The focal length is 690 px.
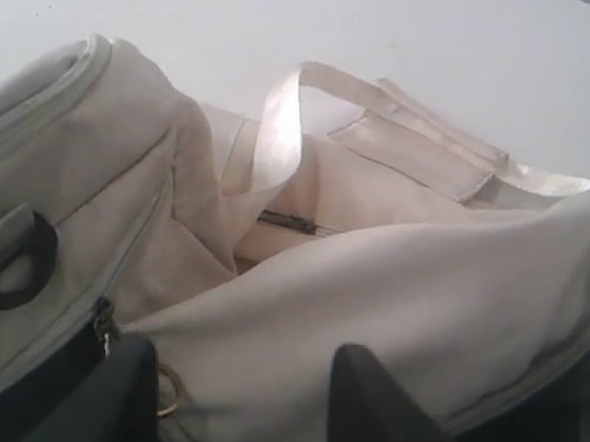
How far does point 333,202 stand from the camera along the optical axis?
1.417 feet

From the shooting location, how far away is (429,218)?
0.427 metres

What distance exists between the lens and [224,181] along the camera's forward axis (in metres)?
0.435

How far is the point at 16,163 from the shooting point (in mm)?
280

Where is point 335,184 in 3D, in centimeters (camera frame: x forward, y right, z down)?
(43.7, 2.5, -2.3)

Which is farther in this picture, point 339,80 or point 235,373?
point 339,80

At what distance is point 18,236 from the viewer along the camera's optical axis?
0.916 feet

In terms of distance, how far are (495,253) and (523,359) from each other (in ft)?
0.158

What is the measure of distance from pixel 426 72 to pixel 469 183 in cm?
11.8

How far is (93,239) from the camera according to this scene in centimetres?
30.6

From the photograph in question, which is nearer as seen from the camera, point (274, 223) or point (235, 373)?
point (235, 373)

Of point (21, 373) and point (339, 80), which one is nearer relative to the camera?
point (21, 373)

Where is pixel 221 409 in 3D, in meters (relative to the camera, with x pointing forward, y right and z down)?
(0.312, -0.033, 0.085)

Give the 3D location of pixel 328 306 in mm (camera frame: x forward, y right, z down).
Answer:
(309, 14, 38)

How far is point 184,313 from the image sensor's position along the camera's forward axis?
313 millimetres

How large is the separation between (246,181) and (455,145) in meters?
0.163

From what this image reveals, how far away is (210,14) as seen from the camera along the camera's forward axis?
0.574 meters

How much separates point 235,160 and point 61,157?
6.45 inches

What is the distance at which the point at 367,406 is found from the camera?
9.5 centimetres

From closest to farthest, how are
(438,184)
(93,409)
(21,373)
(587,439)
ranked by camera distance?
(93,409)
(21,373)
(587,439)
(438,184)

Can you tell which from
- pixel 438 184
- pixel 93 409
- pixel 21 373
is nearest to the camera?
pixel 93 409

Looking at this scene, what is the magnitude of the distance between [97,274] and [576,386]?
22.6 centimetres

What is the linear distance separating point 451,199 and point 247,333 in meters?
0.198
